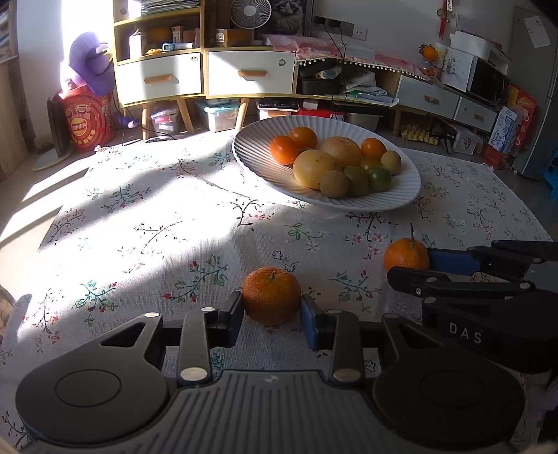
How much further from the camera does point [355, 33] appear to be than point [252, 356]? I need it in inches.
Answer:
34.2
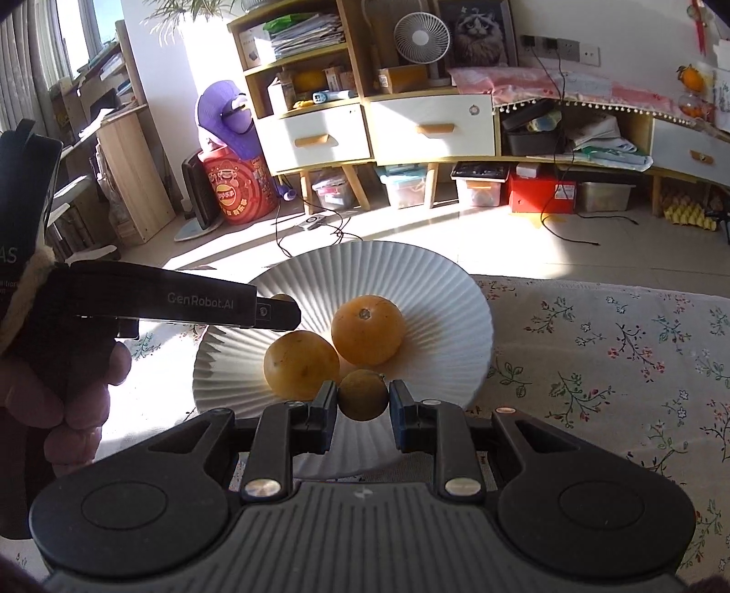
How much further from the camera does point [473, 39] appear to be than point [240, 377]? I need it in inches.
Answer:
23.5
